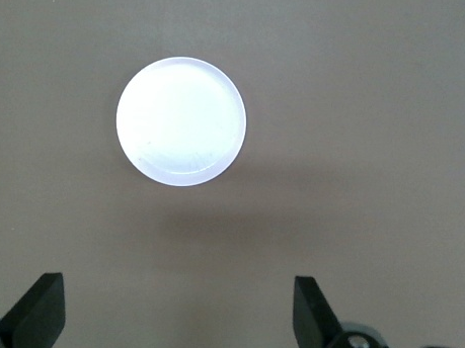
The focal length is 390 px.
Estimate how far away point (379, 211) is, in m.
0.587
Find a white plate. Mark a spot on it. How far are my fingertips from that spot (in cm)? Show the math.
Where the fingertips would meet: pixel (182, 285), depth ≈ 16.4 cm
White plate: pixel (181, 121), depth ≈ 57.0 cm
Ahead = object depth − fingertip depth = 57.0 − 16.4 = 40.6 cm
Right of the fingertips ≈ -2.7 cm
Down from the fingertips ≈ -9.1 cm
Total distance = √(ahead² + right² + down²) = √(40.6² + (-2.7)² + (-9.1)²) = 41.7 cm
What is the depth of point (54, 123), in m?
0.580
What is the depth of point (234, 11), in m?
0.549
